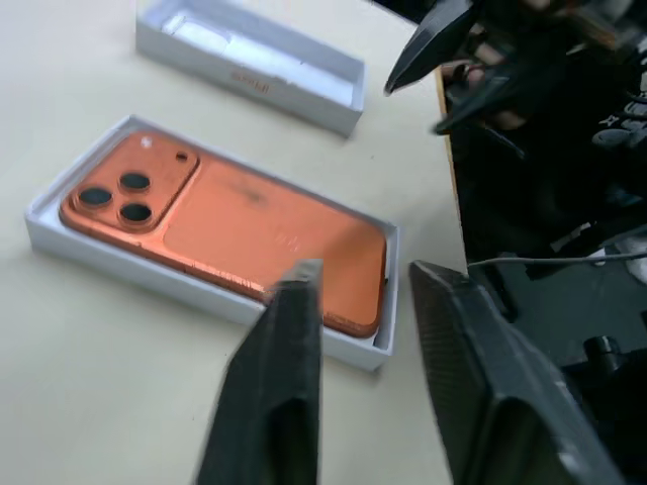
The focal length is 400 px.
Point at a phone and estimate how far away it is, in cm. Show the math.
Position in the image: (178, 206)
Edges: (91, 172), (383, 284)
Size in the image = √((383 − 91)² + (284 − 172)²) = 313 px
Real size ≈ 15.4 cm
Depth = focal length × real size / size in the image = 400 × 15.4 / 313 = 19.7 cm
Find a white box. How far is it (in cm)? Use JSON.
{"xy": [51, 236], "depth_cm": 16.2}
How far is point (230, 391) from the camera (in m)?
0.063
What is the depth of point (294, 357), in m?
0.063
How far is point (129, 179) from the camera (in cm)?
18.8
